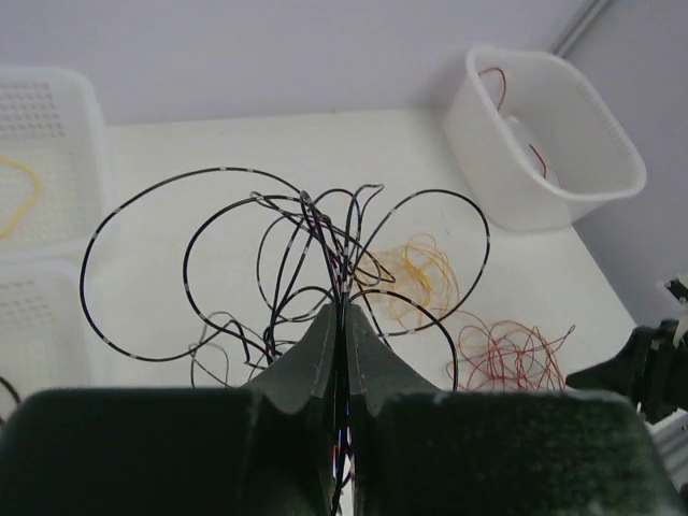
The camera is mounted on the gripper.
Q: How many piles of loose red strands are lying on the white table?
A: There is one pile of red strands on the table.
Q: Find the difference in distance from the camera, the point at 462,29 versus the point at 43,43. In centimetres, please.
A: 22.1 centimetres
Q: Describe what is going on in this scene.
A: A dark gripper holds a bundle of looping black wires above a white table. Yellow and red tangles of thin strands lie on the table beyond it. White plastic bins stand at the left and at the upper right, some with a few strands inside.
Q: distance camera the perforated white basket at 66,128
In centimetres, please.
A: 56.7 centimetres
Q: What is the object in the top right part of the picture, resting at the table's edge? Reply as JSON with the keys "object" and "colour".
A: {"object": "plastic bin", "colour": "white"}
